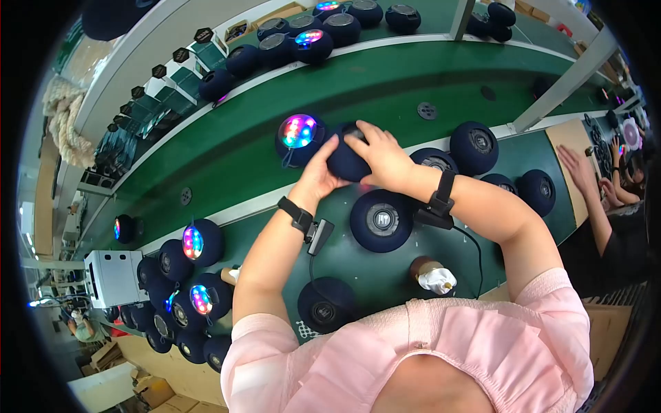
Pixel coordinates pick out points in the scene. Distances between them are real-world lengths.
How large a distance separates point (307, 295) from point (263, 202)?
0.885ft

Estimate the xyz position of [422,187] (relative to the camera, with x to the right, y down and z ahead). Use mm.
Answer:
(124, -32, 301)

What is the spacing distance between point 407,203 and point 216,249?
537 mm

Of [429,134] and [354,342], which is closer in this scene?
[354,342]

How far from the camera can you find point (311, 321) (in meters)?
0.413

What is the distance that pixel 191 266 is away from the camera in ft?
1.796

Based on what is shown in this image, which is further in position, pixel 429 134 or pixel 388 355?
pixel 429 134

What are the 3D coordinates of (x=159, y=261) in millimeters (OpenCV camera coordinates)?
(-582, 170, 481)

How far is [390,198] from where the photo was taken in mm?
424

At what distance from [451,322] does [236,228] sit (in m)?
0.557

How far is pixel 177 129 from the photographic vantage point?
0.633m

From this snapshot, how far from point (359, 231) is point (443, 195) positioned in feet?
0.632

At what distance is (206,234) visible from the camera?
544 millimetres

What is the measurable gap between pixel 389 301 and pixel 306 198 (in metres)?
0.309

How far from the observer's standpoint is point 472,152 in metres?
0.410

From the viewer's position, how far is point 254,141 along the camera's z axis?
62.3 cm

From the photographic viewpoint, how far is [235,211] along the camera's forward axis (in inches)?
21.77

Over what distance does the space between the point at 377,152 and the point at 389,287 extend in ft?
1.045

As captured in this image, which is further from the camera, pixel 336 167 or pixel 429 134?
pixel 429 134

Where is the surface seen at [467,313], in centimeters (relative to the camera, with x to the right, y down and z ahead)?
(15.5, 12.7, 19.9)

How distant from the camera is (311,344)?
7.69 inches
